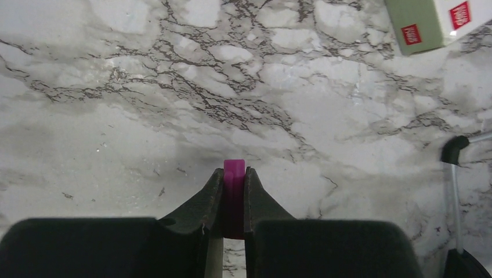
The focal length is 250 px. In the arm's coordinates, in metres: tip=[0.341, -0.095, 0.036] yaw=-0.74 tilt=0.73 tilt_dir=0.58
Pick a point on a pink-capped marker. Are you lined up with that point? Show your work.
Pink-capped marker: pixel (234, 165)
Spot straight below the gripper: (230, 164)
Gap right in the image ~ -0.005 m
Gap up in the image ~ 0.012 m
Image right, in the arm's axes = (cos(yaw), sin(yaw)) = (cos(-0.74), sin(-0.74)) = (0.738, -0.674)
Image up, in the arm's axes = (-sin(yaw), cos(yaw)) = (0.674, 0.738)
Move = gap right * image right + gap up * image up = -0.005 * (0.738, -0.674) + 0.012 * (0.674, 0.738) = (0.004, 0.012) m
Goal = tip + move = (0.341, -0.095) + (0.004, 0.012) = (0.345, -0.083) m
Length of the move = sqrt(0.004**2 + 0.012**2) = 0.013 m
Lined up (within 0.02 m)? 0.013 < 0.02, so yes
